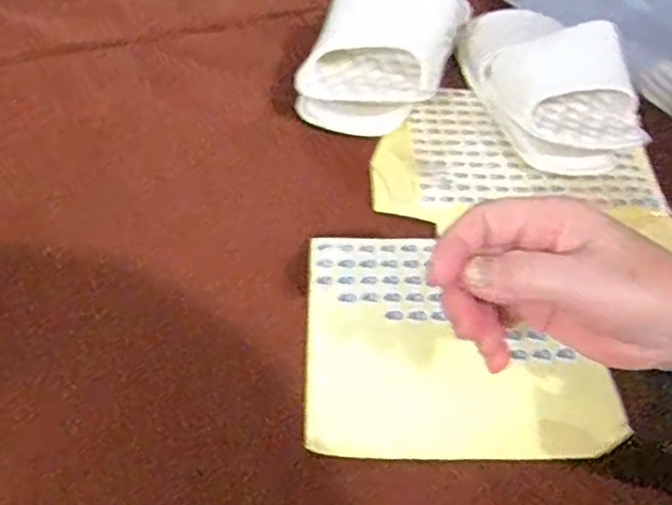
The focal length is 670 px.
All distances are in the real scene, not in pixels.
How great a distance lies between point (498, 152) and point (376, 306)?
0.186m

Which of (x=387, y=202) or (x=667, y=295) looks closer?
(x=667, y=295)

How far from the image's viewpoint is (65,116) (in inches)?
21.79

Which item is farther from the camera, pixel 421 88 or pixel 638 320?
pixel 421 88

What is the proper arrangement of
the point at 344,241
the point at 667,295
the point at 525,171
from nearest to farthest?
the point at 667,295, the point at 344,241, the point at 525,171

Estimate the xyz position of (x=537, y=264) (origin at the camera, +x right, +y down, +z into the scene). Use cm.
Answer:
(9.0, 0.5, 29.5)

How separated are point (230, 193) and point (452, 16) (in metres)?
0.287

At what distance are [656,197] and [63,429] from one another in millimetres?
422

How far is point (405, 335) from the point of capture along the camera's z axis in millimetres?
392

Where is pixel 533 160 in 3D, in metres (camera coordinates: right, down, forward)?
(0.148, -0.068, 0.492)

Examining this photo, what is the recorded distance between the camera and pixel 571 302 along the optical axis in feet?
0.947

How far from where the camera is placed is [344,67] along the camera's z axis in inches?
20.91

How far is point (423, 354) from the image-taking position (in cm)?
38.4

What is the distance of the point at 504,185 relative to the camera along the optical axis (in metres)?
0.489

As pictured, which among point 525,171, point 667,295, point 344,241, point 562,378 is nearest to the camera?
point 667,295

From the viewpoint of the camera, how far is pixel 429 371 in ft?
1.245

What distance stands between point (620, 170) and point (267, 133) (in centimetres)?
27.4

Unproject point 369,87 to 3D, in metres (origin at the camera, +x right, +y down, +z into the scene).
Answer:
(0.025, -0.125, 0.505)

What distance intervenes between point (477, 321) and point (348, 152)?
0.771ft

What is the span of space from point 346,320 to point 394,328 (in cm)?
2.9

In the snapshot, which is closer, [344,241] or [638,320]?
[638,320]

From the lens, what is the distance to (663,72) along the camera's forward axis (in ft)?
2.206

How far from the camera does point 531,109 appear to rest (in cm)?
51.3
